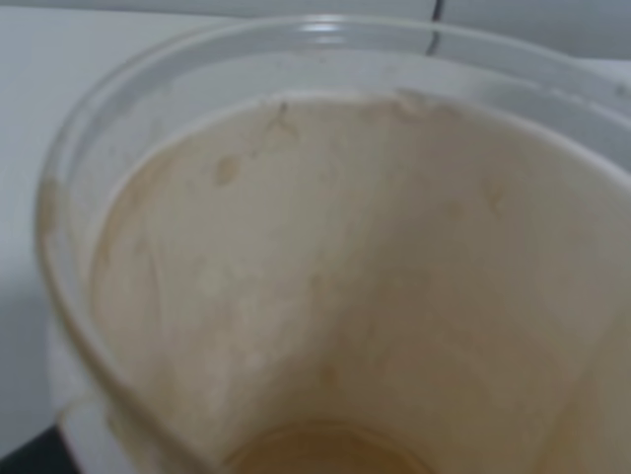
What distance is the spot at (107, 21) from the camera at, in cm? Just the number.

29.9

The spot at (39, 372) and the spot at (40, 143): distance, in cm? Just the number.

10.0

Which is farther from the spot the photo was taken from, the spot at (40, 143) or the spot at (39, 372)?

spot at (40, 143)

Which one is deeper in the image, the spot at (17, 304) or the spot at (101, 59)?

spot at (101, 59)

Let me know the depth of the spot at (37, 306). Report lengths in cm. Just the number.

15.5

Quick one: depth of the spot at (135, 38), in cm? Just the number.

29.0

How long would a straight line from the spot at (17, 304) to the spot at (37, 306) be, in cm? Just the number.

0.5

